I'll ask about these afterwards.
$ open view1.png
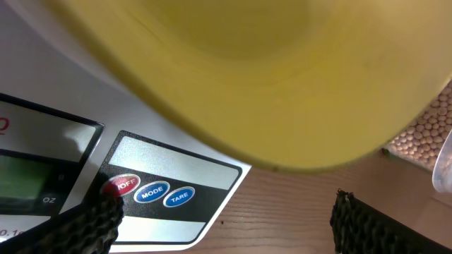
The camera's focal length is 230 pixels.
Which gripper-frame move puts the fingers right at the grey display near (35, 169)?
6.2 cm to the left, 2.7 cm up, 1.0 cm back.
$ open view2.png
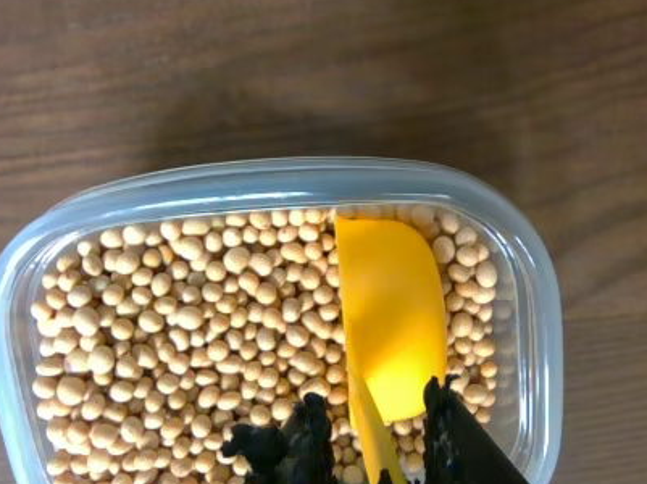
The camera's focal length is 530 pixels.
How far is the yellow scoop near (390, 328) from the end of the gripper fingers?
About 5.3 cm.
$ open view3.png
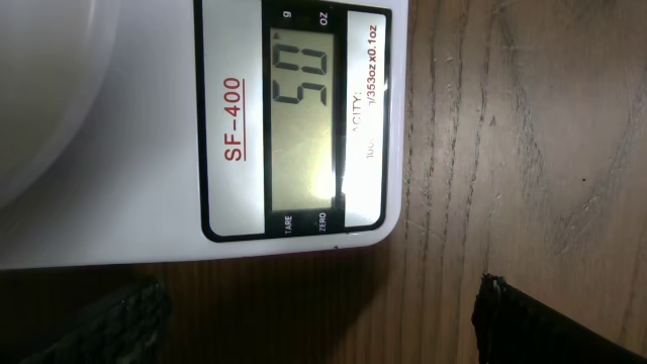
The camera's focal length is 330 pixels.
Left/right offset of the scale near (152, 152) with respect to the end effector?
4.5 cm to the left.
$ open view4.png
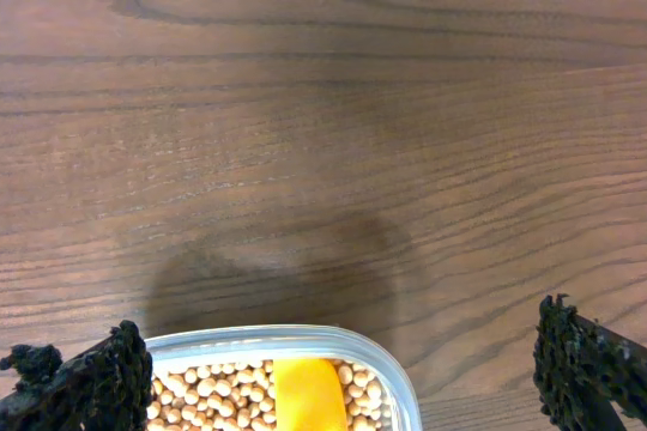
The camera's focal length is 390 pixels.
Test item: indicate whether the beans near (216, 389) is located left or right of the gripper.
Left.
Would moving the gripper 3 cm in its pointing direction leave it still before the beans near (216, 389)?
Yes.
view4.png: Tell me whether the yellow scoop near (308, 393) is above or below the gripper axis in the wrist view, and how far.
6.8 cm down.
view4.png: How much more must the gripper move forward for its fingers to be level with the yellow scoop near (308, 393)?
About 4.7 cm.
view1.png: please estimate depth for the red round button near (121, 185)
About 9.4 cm.
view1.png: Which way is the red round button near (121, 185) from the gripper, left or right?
Left.
